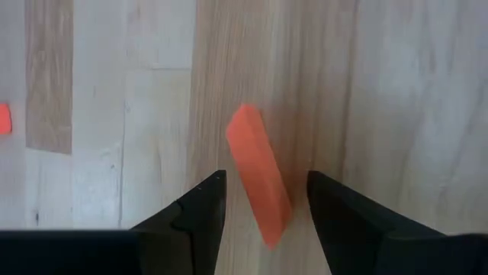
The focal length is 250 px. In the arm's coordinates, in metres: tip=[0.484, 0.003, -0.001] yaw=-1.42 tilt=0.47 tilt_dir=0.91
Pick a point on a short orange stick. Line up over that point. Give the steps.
Short orange stick: at (259, 183)
Where the gripper would land: (268, 180)
Offset right in the picture ~ -0.002 m
Offset up in the picture ~ -0.001 m
Picture right, in the arm's axes = (cos(yaw), sin(yaw)) = (cos(-1.42), sin(-1.42)) = (0.150, -0.989)
Picture up, in the arm's axes = (-sin(yaw), cos(yaw)) = (0.989, 0.150)
Move = offset right * picture right + offset up * picture up = -0.002 * (0.150, -0.989) + (-0.001) * (0.989, 0.150) = (-0.001, 0.002) m
Goal = tip + move = (0.484, 0.003) + (-0.001, 0.002) = (0.483, 0.005) m
Distance to move = sqrt((-0.001)**2 + 0.002**2) = 0.002 m
Lined up before the move (within 0.02 m)? 0.002 < 0.02, so yes
